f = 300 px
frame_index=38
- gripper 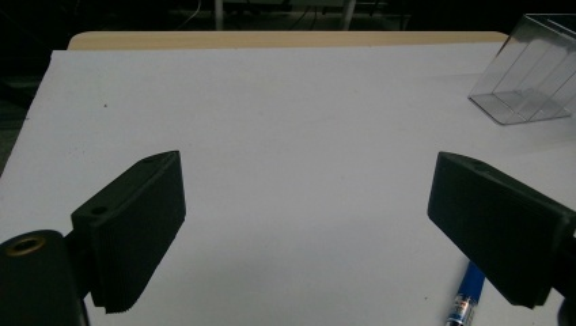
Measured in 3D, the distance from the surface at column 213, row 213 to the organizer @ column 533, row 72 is 355 mm.
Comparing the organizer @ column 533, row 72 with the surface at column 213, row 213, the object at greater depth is the organizer @ column 533, row 72.
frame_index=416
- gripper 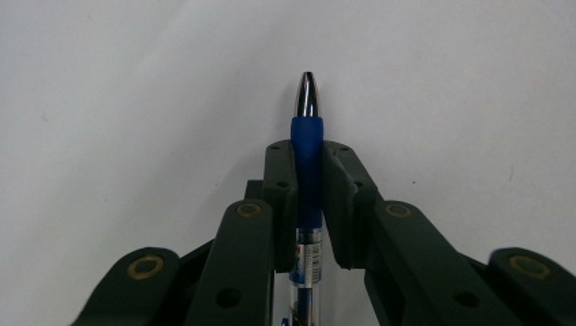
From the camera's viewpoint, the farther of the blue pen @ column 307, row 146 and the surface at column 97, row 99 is the surface at column 97, row 99.
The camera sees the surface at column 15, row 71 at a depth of 125 mm.
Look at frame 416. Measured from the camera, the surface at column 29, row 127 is 124 mm away.
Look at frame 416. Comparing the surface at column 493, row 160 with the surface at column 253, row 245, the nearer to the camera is the surface at column 253, row 245.
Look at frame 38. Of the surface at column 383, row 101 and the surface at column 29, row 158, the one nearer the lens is the surface at column 29, row 158.
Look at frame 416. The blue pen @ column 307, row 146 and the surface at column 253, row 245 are 44 mm apart.
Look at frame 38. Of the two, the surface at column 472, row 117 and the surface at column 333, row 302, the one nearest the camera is the surface at column 333, row 302.
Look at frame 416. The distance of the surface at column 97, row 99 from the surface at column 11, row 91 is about 38 mm.
